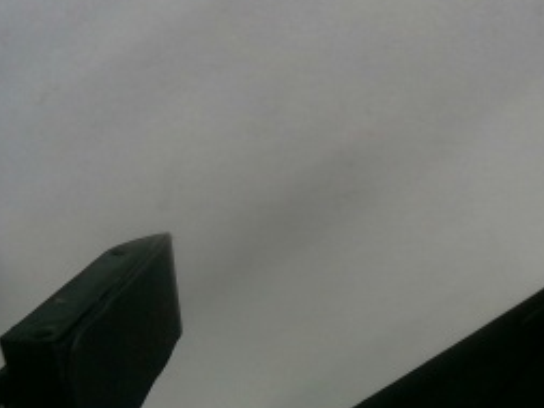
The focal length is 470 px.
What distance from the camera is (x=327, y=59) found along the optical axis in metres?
0.168

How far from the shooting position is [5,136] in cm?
17.5

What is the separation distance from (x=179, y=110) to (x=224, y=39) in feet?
0.097

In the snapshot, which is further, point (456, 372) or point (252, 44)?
point (456, 372)

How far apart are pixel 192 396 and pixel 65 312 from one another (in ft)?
0.453

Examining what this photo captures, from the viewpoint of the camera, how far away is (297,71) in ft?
0.556

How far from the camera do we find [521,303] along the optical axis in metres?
0.187

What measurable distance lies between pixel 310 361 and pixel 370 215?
0.216 ft

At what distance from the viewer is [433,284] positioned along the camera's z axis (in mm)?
183

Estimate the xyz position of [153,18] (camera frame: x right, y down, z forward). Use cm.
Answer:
(-4.0, -6.3, 16.7)

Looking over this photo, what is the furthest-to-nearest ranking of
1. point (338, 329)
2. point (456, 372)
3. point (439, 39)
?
point (456, 372), point (338, 329), point (439, 39)

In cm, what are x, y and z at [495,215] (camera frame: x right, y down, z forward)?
(9.0, 0.5, 17.8)

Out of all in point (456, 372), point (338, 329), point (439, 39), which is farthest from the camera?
point (456, 372)

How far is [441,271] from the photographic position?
0.182 meters

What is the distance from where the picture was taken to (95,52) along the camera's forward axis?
0.169 metres

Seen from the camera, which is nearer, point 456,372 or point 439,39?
point 439,39

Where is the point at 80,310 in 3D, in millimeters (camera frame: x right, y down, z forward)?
(-27, 15, 70)

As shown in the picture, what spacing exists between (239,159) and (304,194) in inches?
1.07

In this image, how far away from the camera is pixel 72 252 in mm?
182

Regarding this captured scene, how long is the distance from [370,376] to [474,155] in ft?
0.329

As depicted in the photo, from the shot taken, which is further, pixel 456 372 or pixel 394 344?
pixel 456 372

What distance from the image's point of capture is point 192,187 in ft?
0.582

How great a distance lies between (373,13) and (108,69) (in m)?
0.095
